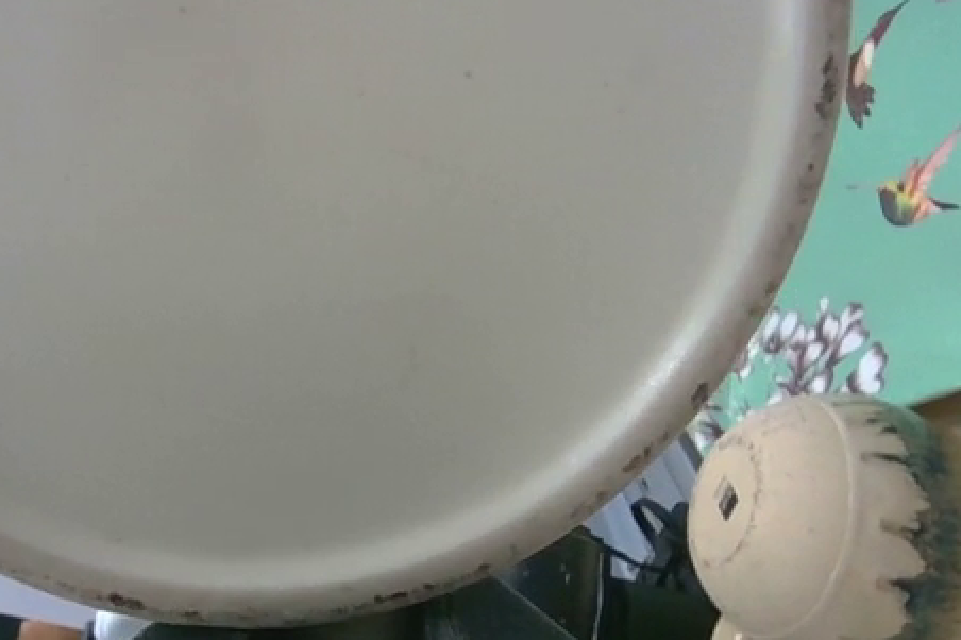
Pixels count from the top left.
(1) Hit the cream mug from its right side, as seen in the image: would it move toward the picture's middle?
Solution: yes
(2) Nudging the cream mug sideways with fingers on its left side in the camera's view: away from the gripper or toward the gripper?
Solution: away from the gripper
